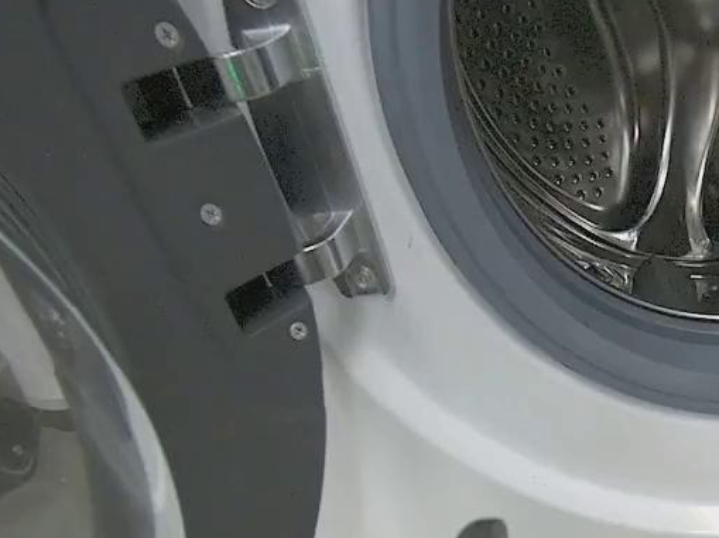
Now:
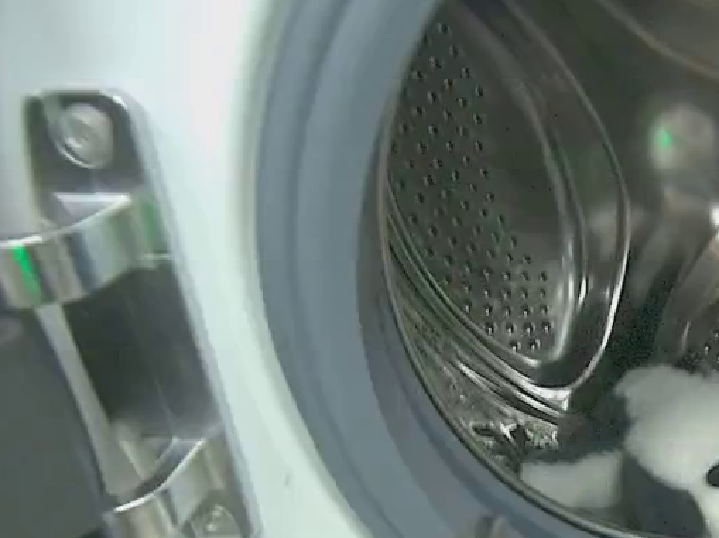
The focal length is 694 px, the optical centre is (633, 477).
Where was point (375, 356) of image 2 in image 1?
[458, 135]
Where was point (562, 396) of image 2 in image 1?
[629, 238]
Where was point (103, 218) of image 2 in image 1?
[277, 40]
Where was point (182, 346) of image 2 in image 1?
[331, 140]
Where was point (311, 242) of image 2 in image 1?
[407, 45]
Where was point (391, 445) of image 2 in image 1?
[477, 206]
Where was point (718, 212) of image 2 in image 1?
out of view
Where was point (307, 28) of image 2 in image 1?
out of view
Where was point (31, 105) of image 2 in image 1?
out of view
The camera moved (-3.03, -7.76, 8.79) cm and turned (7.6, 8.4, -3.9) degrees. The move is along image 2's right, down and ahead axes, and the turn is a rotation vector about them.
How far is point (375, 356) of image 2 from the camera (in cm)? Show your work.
In image 1: (458, 135)
Lens distortion: small
Corrected for the turn = (458, 135) rotated by (-7.6, -8.4, 3.9) degrees = (379, 216)
Disparity in y = 216 - 356 = -140 px
Pixels from centre = 216 - 477 = -261 px
Depth = (focal length * move down - pixels from centre * move ahead) / disparity = (694 * (-7.76) - (-261) * 8.79) / (-140) = (-5385.44 - (-2294.19)) / (-140) = -3091.25 / (-140) = 22.1 cm
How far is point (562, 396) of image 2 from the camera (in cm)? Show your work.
In image 1: (629, 238)
Lens distortion: small
Corrected for the turn = (629, 238) rotated by (-7.6, -8.4, 3.9) degrees = (541, 332)
Disparity in y = 332 - 396 = -64 px
Pixels from centre = 332 - 477 = -145 px
Depth = (focal length * move down - pixels from centre * move ahead) / disparity = (694 * (-7.76) - (-145) * 8.79) / (-64) = (-5385.44 - (-1274.55)) / (-64) = -4110.89 / (-64) = 64.2 cm
